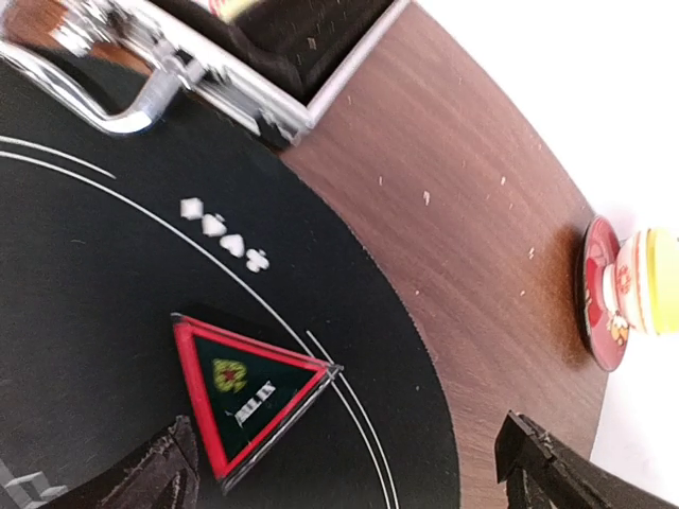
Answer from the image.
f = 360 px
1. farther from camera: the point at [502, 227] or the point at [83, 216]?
The point at [502, 227].
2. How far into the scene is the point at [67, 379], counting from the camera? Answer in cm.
9.5 cm.
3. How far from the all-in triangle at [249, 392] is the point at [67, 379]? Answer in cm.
6.9 cm.
